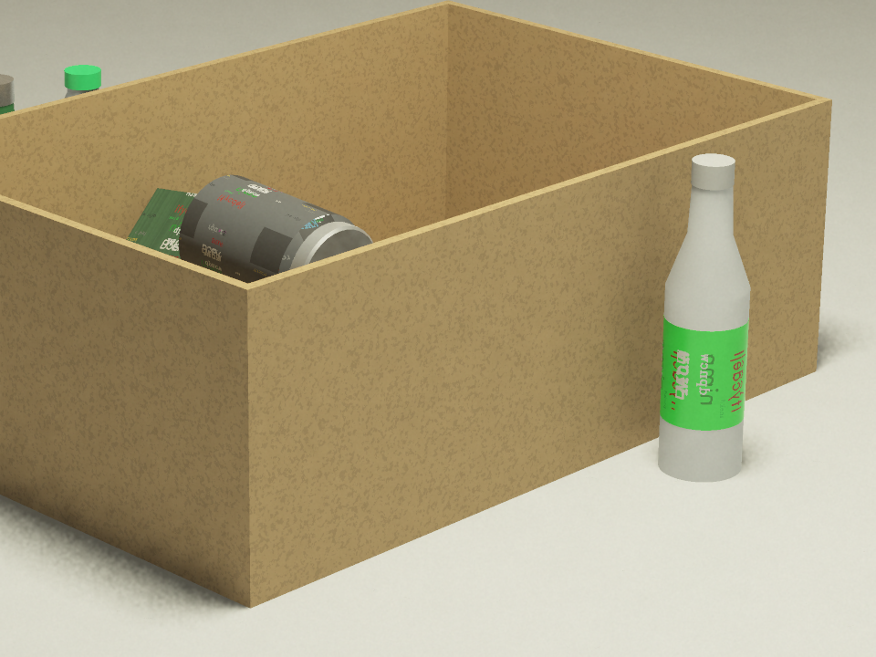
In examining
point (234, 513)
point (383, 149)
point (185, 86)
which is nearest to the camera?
point (234, 513)

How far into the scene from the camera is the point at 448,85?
104.25 inches

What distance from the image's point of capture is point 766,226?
7.732ft

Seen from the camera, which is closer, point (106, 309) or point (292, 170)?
point (106, 309)

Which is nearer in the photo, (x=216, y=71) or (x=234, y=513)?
(x=234, y=513)

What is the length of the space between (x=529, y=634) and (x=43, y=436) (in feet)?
1.242

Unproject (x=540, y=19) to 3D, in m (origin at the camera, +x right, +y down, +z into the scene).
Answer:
(0.111, -0.334, 3.420)

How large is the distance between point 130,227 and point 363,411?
0.415 meters

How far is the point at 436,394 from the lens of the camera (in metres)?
2.129

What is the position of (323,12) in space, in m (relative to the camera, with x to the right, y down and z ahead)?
(-0.125, -0.344, 3.436)

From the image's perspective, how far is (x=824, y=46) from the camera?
131.14 inches

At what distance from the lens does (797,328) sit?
2.420 meters

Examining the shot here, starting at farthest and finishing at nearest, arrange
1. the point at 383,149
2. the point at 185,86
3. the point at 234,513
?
the point at 383,149 → the point at 185,86 → the point at 234,513

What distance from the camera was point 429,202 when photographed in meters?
2.670

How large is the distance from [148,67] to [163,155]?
81.1cm

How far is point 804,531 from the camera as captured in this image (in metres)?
2.173

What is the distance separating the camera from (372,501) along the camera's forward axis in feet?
6.922

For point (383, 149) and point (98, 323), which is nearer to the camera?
point (98, 323)

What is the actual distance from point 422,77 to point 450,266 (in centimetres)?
54.5

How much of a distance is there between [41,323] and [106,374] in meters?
0.069

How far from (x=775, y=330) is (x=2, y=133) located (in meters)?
0.600

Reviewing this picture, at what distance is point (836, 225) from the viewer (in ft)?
9.133

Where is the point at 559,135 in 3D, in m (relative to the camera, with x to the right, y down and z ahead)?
(0.099, -0.157, 2.573)
